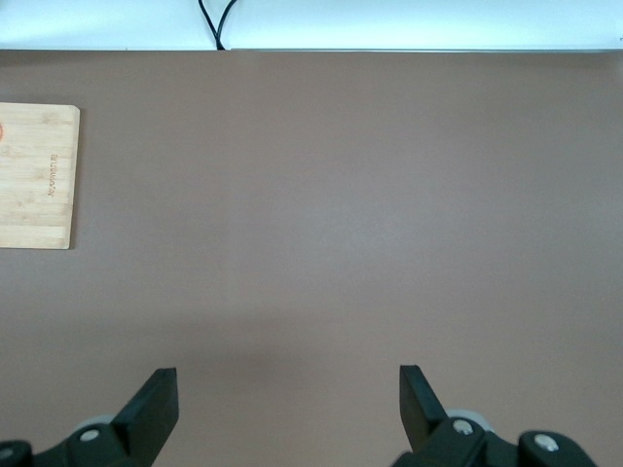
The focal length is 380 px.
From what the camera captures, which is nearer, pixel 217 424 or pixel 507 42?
pixel 217 424

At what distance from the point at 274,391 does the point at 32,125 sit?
591mm

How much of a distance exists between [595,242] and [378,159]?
0.391m

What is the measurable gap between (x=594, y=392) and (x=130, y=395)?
0.751m

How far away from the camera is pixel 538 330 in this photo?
2.017ft

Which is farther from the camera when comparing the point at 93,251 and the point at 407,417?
the point at 93,251

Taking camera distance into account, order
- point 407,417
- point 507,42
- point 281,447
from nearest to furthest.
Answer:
point 407,417 → point 281,447 → point 507,42

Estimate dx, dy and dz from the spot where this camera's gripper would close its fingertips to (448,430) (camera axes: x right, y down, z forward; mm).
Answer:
(48, -6, -61)

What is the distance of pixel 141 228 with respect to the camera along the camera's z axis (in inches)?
24.43

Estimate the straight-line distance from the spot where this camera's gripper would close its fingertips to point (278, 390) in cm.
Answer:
48.1

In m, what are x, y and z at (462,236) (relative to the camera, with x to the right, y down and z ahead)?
(0.248, 0.003, 0.625)

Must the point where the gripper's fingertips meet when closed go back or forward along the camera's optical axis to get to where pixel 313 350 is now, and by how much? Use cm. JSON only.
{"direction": "forward", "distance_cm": 44.5}

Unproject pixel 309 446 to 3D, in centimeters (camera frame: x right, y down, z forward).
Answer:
(-0.8, 33.7, 59.7)

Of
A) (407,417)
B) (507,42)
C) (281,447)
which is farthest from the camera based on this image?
(507,42)

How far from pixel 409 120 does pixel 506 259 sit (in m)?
0.285

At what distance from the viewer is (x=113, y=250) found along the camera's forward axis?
61.7 cm

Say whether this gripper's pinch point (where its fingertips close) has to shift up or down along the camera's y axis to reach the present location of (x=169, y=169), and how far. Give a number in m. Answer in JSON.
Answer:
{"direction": "up", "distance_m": 0.169}

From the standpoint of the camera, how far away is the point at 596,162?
0.637 m

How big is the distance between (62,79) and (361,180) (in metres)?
0.539

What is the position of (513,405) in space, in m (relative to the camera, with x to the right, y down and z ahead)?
(0.324, 0.276, 0.605)

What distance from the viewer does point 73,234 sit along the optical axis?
2.023 feet

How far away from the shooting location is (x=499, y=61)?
0.649 metres

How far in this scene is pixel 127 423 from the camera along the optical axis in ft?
0.371

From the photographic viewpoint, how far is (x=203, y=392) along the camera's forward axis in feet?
1.975

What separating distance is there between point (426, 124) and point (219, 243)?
1.322 ft

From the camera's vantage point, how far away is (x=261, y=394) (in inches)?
23.72

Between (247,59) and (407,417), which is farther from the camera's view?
(247,59)
